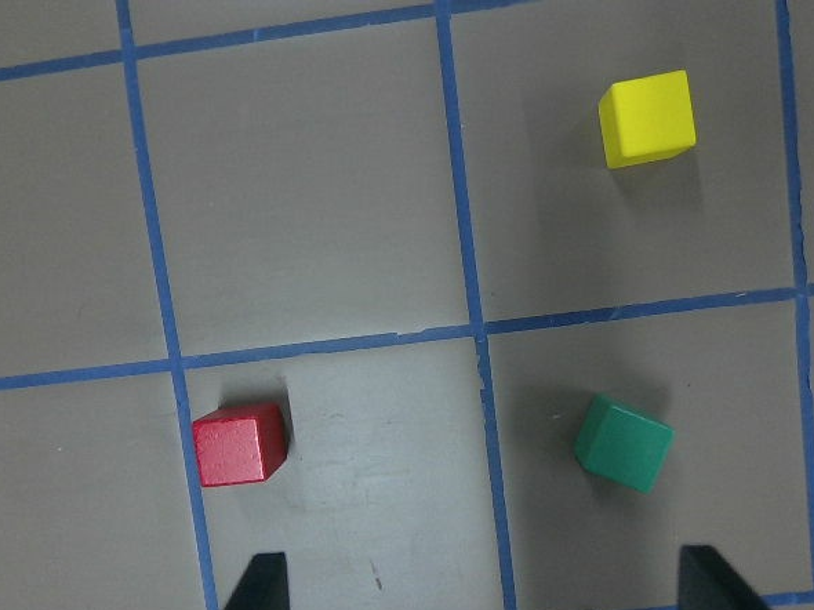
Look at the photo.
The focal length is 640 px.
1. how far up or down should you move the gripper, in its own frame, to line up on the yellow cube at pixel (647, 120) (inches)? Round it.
Move 7 inches up.
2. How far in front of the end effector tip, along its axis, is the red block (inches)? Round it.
About 12 inches, forward only.
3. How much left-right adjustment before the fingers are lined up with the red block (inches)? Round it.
Roughly 6 inches left for the red block.
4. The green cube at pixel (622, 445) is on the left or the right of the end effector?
Easy: right.
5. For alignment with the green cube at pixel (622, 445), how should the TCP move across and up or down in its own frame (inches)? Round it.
Go 5 inches right and 2 inches down.
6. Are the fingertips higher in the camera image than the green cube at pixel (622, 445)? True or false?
False.
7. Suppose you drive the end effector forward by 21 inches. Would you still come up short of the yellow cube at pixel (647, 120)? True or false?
False
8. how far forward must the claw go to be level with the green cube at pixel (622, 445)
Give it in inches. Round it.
11 inches ahead.
